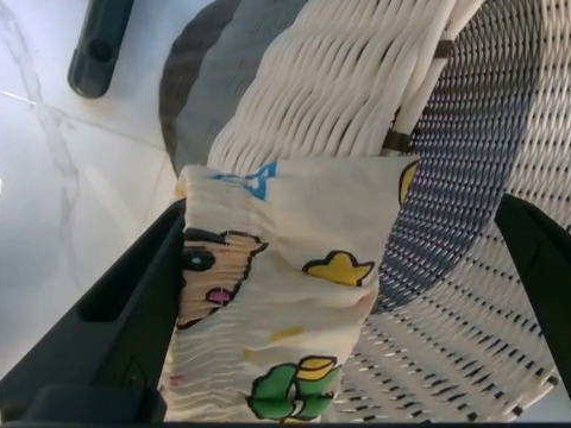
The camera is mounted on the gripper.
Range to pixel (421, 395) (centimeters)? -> 26.5 centimeters
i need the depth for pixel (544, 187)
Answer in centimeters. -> 39.8 centimeters
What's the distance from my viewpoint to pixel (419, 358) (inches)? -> 12.1 inches
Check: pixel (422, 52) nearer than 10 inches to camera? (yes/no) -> Yes
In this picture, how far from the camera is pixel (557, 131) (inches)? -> 16.2 inches
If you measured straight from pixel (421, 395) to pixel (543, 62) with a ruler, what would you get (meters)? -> 0.418 meters
